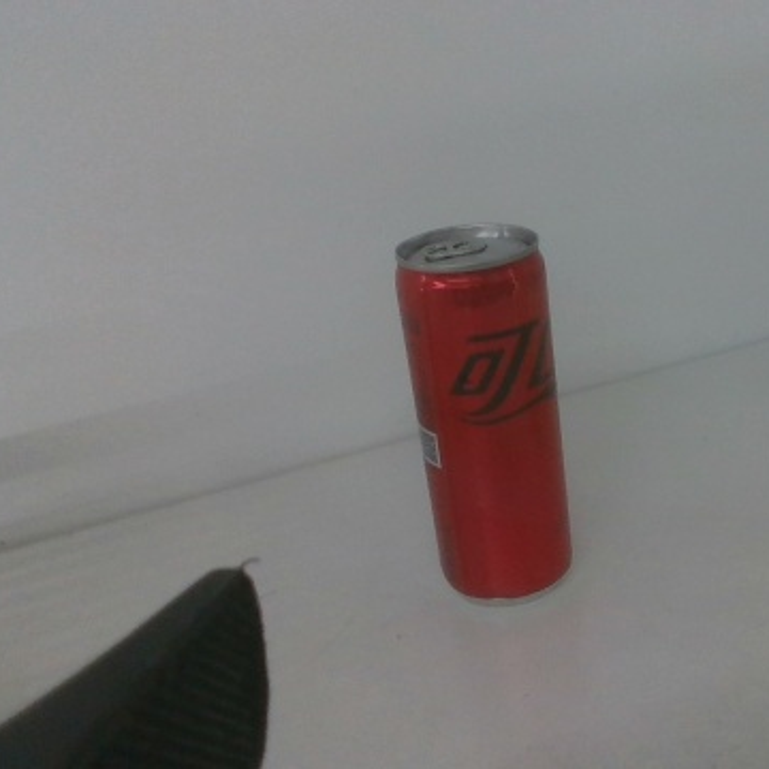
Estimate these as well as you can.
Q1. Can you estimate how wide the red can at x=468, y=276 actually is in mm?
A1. ~54 mm

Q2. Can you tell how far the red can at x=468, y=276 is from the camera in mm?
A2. ~340 mm

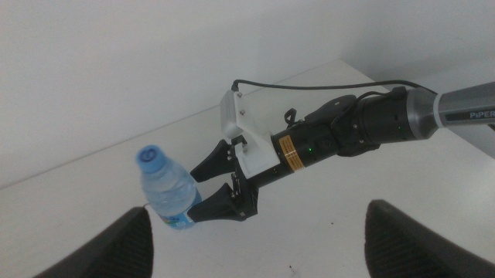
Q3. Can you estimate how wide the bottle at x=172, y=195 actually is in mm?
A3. ~67 mm

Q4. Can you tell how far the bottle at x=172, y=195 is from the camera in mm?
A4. ~466 mm

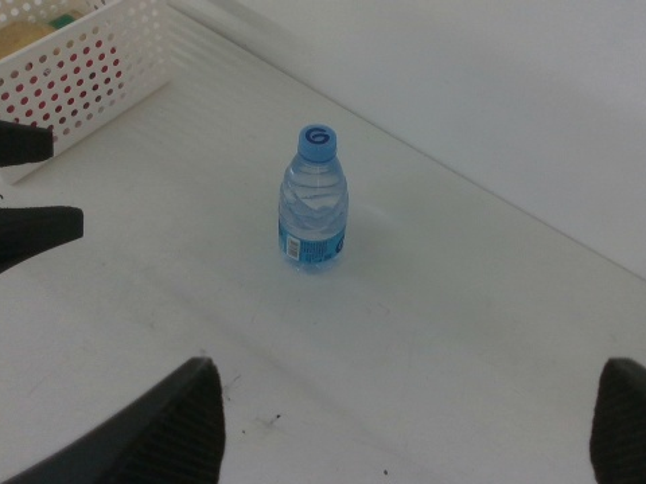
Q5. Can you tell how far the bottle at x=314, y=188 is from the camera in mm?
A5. ~523 mm

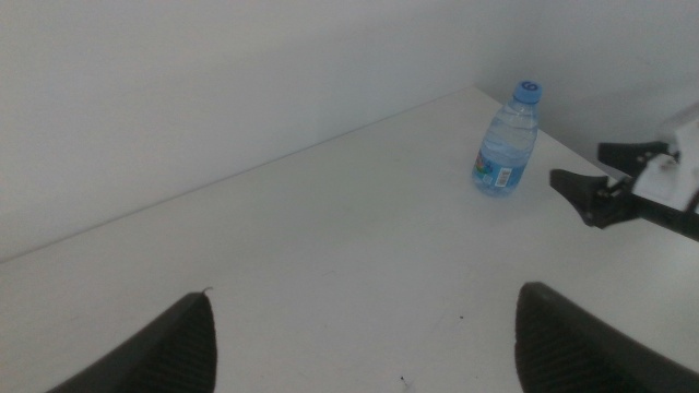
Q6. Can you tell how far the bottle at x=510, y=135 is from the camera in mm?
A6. ~624 mm

